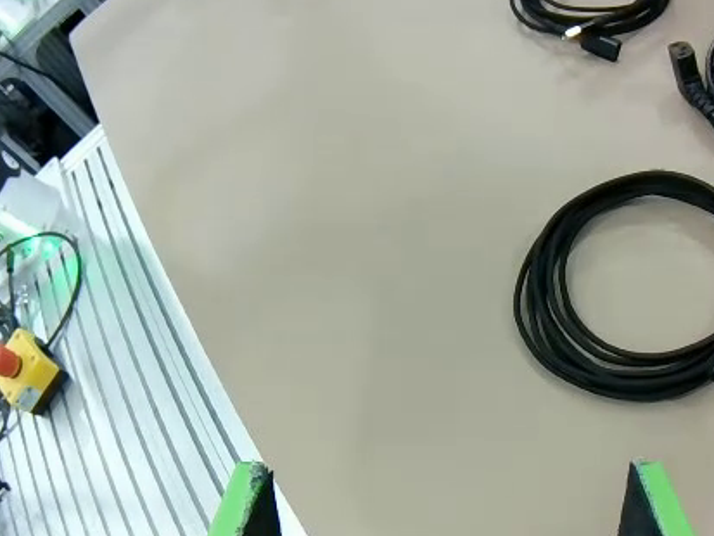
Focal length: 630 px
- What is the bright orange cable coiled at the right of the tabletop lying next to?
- The coiled cable at the right is black, not orange, and it lies on a beige surface near other black cables.
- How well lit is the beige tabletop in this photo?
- It is brightly and fairly evenly lit, with only soft shading.
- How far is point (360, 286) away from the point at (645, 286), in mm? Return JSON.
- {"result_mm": 190}
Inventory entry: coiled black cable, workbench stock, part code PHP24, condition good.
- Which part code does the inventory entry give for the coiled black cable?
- PHP24
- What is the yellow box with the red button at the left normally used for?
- Stopping a machine in an emergency
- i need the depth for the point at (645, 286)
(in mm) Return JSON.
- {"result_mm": 348}
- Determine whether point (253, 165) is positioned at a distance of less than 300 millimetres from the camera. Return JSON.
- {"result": false}
